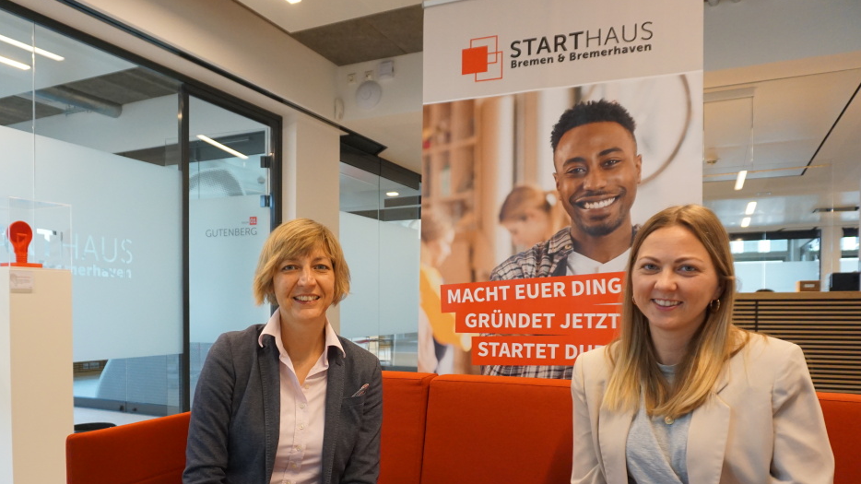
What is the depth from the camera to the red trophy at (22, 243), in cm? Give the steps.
Edges: (21, 220), (21, 267)
Actual size parallel to the image plane ≈ 21.8 cm
Size in pixels = 267 − 220 = 47 px
Focal length ≈ 610 px
Depth = focal length × actual size / size in pixels = 610 × 21.8 / 47 = 282.9 cm
